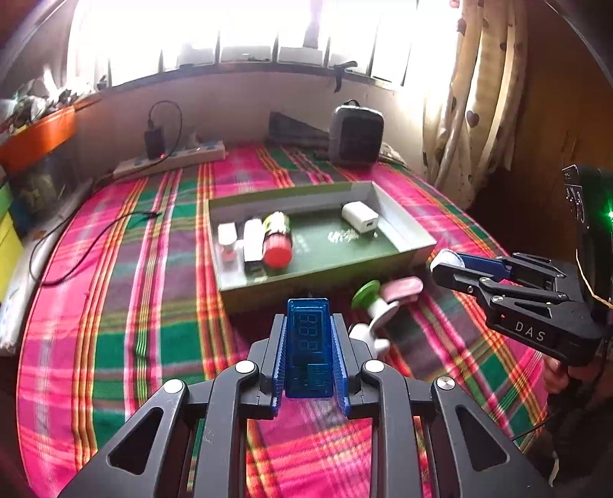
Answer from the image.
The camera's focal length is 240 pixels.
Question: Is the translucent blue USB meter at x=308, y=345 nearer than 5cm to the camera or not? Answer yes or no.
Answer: no

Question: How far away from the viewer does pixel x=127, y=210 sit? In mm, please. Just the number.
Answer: 293

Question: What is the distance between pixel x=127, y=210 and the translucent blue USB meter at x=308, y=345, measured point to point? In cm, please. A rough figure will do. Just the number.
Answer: 36

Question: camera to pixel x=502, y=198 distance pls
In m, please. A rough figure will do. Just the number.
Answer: 0.74

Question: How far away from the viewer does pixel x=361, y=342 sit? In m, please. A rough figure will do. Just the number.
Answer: 0.09

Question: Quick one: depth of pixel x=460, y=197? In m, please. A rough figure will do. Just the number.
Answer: 0.60

